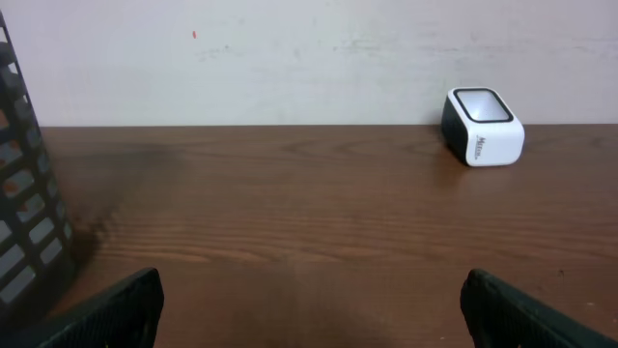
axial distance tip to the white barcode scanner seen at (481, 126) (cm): 36.5
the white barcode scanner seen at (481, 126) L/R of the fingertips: right
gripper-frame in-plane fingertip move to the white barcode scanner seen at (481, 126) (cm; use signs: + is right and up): (24.5, -6.3)
